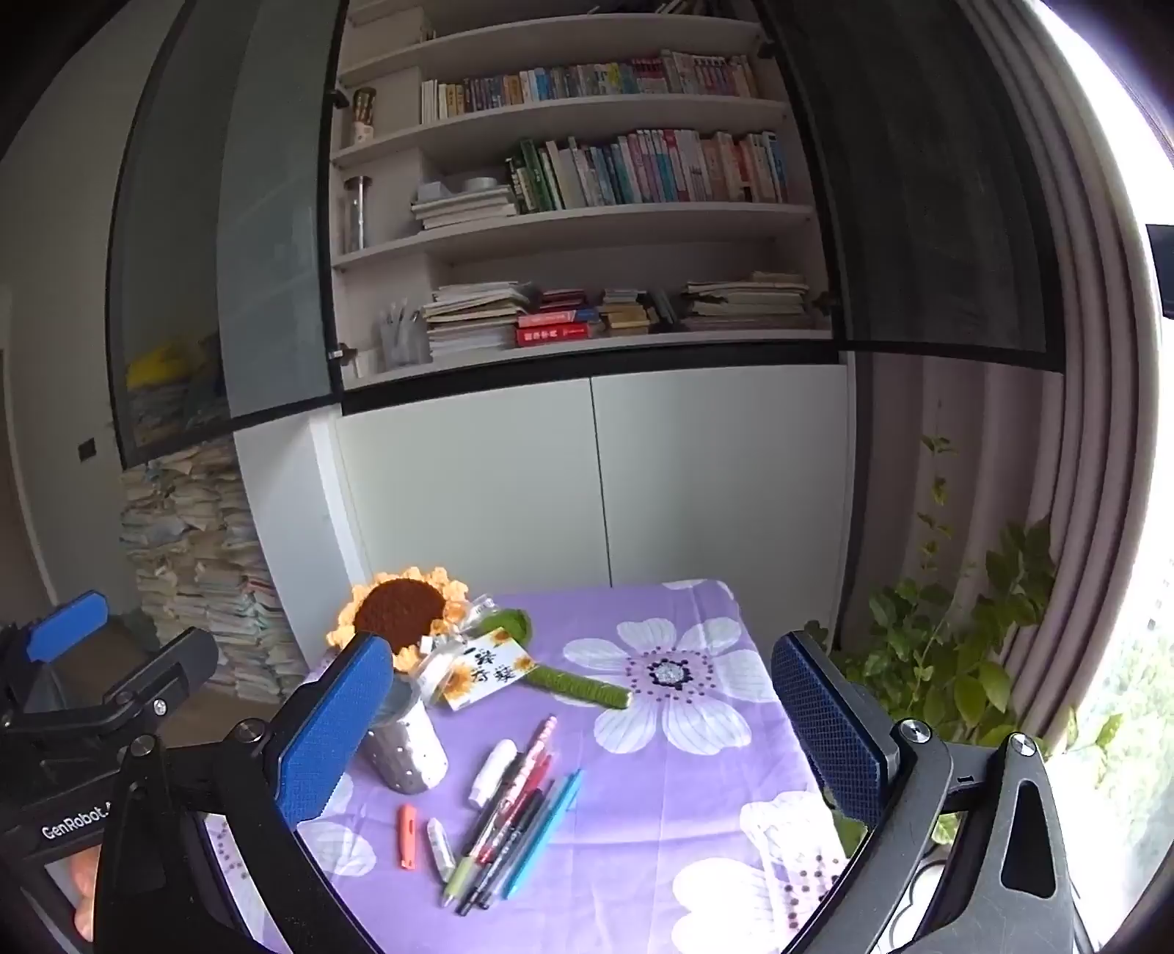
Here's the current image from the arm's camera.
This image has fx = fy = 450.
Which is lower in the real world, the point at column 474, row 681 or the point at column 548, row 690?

point at column 548, row 690

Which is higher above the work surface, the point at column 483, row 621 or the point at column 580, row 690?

point at column 483, row 621

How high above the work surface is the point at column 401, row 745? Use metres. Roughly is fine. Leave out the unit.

0.07

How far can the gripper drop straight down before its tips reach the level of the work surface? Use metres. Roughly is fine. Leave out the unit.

0.27

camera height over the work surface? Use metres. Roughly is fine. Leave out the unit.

0.35

